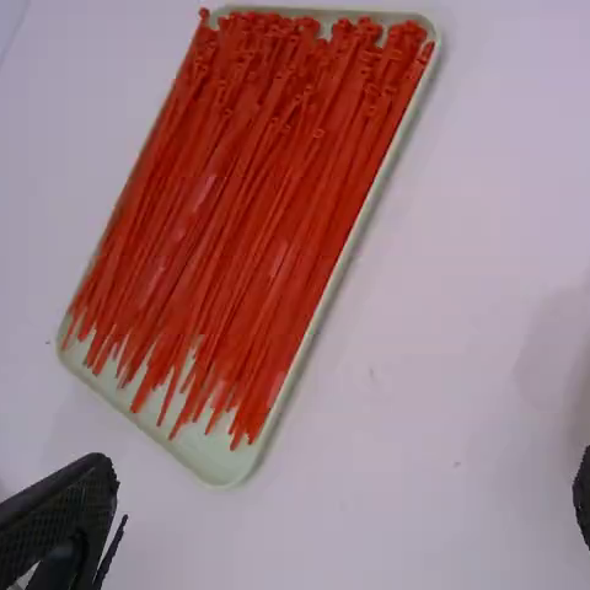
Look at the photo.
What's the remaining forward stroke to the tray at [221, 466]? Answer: 19 cm in the pointing direction.
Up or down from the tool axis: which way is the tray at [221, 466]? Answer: Go down.
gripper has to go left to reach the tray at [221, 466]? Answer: yes
